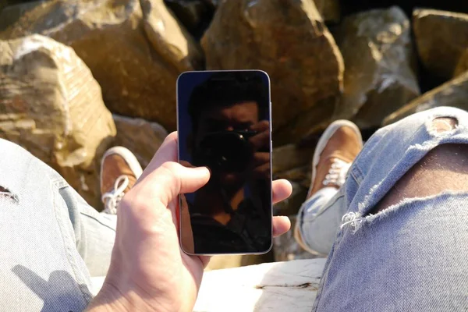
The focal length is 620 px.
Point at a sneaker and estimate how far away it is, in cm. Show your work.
Position in the image: (333, 161)
Opposite edges: (299, 243), (349, 122)
Apparent span = sqrt((349 - 299)**2 + (243 - 122)**2) = 131 px
Actual span ~ 26.0 cm
Distance = focal length * actual span / apparent span = 620 * 26.0 / 131 = 123.1 cm
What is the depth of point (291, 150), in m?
1.400
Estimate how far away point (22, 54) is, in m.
1.190
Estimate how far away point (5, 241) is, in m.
0.754
